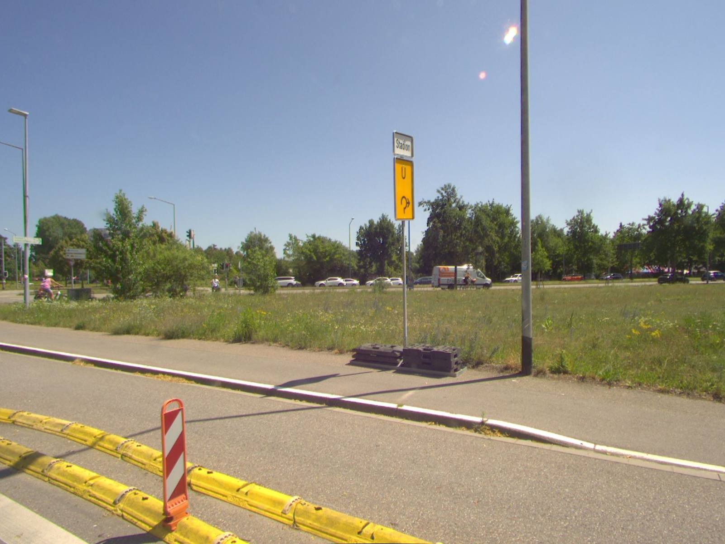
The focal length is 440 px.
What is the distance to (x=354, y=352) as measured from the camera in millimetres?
7371

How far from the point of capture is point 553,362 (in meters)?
6.65

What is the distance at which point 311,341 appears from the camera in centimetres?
905

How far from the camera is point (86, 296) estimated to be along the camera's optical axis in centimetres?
2163

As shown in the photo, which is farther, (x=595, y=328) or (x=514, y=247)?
(x=514, y=247)

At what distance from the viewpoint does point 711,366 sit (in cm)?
628

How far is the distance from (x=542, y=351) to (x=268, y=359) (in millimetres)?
4820

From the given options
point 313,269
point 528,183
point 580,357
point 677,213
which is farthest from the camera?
point 313,269

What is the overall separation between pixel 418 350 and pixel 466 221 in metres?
38.9

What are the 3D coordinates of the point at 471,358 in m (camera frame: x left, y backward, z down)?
(-1.74, -7.03, 1.34)

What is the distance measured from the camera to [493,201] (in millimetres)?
73290

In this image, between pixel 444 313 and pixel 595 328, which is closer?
pixel 595 328

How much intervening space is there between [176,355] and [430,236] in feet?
125

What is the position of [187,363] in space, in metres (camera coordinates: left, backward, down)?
(3.06, -7.86, 1.54)

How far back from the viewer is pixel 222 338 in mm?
10303

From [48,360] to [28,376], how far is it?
69.3 inches

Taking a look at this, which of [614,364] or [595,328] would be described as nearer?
[614,364]

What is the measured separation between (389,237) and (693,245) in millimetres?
38631

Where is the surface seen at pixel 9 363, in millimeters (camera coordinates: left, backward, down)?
(6715, -8669, 1680)

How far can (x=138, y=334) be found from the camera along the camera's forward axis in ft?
38.9

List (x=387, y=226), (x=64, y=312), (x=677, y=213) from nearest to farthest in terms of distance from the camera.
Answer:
(x=64, y=312), (x=677, y=213), (x=387, y=226)

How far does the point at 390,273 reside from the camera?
7650cm

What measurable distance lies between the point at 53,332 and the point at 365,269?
60.0 meters
